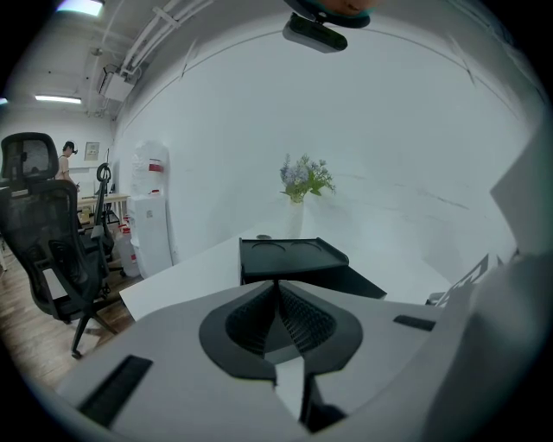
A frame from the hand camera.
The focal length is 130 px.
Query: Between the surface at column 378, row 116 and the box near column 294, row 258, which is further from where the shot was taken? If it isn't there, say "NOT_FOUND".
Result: The surface at column 378, row 116.
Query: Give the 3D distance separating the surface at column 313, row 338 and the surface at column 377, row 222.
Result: About 582 mm.
